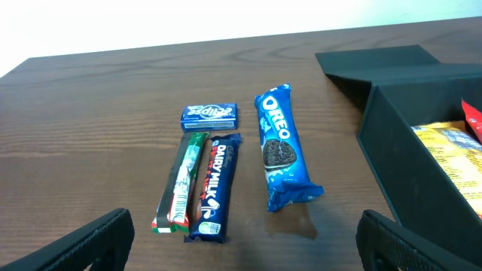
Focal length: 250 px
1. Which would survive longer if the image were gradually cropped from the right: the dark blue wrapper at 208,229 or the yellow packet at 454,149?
the dark blue wrapper
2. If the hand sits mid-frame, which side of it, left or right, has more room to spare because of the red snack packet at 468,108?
left
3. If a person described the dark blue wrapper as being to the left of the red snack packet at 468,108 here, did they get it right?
yes
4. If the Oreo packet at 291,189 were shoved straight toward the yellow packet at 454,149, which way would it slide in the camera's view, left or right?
right
